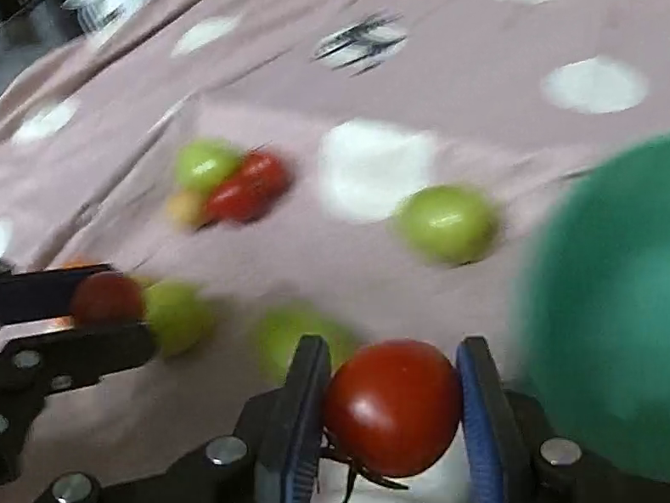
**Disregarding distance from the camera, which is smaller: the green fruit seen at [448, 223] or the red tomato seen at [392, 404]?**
The red tomato.

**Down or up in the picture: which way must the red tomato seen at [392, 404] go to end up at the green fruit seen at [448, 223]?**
Up.

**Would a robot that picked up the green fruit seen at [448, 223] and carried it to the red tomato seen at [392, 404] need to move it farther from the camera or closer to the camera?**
Closer.

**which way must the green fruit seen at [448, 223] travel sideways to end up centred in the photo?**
Left.

